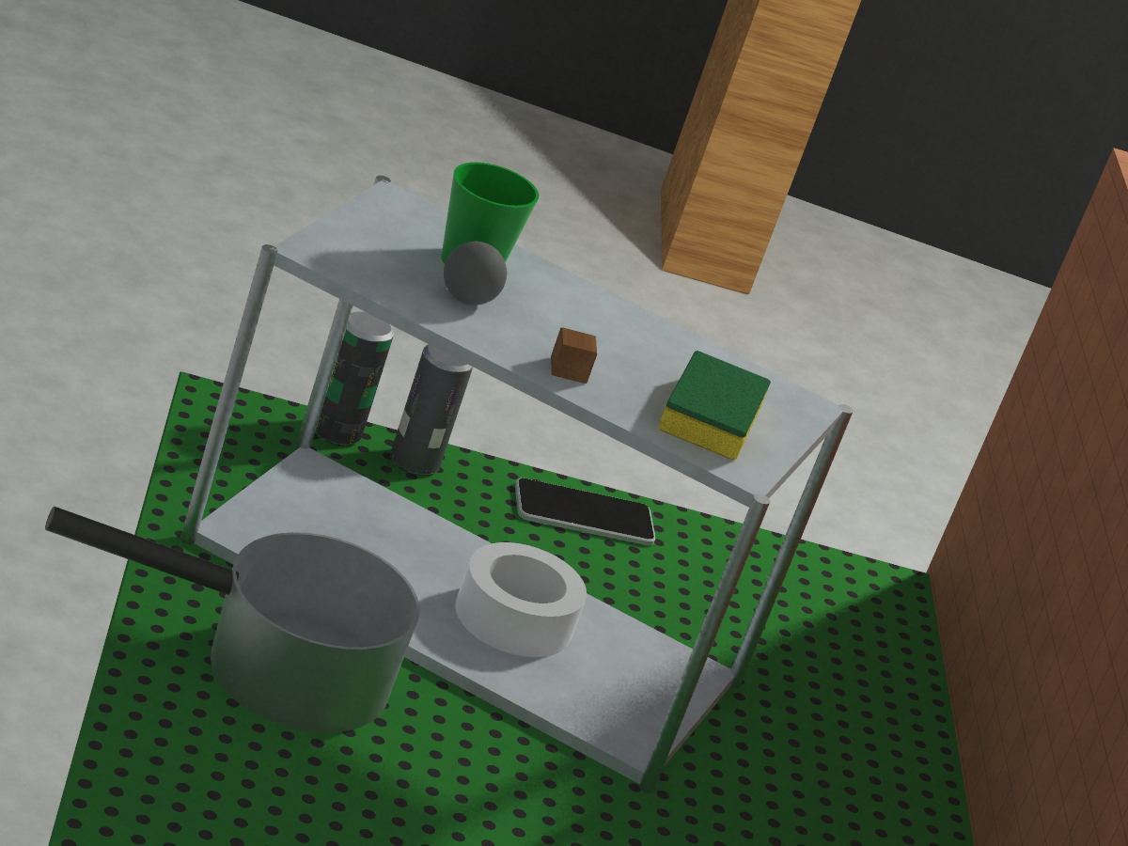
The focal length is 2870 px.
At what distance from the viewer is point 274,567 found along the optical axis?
8.540 feet

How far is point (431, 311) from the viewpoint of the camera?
254.0 centimetres

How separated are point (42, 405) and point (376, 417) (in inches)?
21.27

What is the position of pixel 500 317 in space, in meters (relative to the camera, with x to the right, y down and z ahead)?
(-0.057, -0.095, 2.570)

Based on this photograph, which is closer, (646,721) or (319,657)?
(319,657)

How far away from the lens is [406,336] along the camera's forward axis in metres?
4.741

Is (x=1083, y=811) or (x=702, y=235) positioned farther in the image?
(x=702, y=235)

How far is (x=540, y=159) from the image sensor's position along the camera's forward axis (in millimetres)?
5484

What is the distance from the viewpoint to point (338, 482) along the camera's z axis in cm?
284.3

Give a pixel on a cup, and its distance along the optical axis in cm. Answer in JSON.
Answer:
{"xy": [487, 207], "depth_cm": 256.7}

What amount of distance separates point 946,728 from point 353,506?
2.037 feet

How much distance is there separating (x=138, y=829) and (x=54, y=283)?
2.325 m

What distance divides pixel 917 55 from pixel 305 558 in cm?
315.0

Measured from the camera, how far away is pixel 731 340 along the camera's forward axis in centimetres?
508.0

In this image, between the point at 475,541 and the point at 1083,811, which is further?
the point at 475,541

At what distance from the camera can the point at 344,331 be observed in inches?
110.76

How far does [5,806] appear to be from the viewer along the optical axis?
346.7cm

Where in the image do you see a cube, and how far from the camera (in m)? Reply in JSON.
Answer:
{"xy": [573, 355], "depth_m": 2.497}

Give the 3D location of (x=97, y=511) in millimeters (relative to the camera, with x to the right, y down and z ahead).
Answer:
(-658, 125, 4049)
